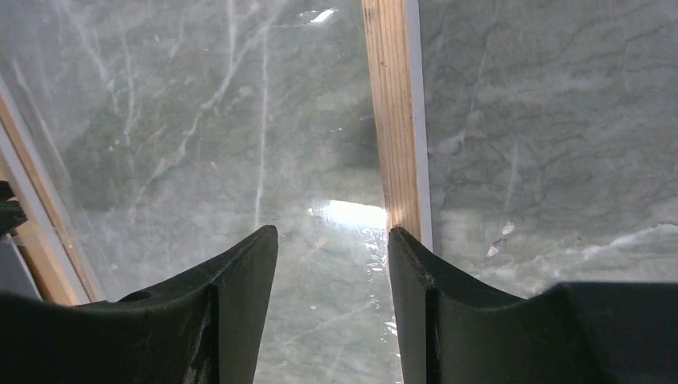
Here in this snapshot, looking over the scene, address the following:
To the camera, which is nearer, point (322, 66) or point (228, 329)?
point (228, 329)

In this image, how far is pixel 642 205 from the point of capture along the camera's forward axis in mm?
129

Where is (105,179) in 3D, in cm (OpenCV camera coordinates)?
(-18.2, -0.8, 26.0)

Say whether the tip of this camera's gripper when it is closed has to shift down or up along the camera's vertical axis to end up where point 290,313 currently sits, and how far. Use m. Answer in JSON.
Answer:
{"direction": "down", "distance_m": 0.064}

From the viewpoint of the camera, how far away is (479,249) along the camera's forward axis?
16.2 cm

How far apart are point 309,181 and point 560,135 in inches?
4.58

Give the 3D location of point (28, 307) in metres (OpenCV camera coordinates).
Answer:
(-0.034, 0.012, 0.037)

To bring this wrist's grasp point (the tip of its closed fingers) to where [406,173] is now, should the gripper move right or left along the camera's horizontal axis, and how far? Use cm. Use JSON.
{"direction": "right", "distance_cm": 3.3}

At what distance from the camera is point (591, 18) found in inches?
4.50

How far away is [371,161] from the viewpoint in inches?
6.57

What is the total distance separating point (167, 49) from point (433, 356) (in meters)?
0.200

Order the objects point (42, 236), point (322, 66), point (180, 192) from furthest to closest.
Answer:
point (42, 236) > point (180, 192) > point (322, 66)

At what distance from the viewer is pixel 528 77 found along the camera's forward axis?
12.8cm

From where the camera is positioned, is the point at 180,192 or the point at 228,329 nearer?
the point at 228,329

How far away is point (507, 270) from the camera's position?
160 mm

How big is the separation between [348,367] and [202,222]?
138mm

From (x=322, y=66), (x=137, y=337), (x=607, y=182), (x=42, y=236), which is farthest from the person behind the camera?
(x=42, y=236)

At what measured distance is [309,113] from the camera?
17.0cm

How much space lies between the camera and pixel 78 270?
0.331 metres

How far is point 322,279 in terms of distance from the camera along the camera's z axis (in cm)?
21.0

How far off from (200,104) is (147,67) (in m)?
0.041

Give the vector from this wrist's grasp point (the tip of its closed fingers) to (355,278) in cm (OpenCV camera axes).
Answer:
(1.2, 3.1, 4.9)

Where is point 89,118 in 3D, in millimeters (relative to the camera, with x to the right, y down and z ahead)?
(-178, -51, 240)

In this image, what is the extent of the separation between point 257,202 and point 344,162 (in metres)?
0.065

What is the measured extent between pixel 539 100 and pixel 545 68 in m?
0.011

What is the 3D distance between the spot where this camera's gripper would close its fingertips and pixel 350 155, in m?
0.042
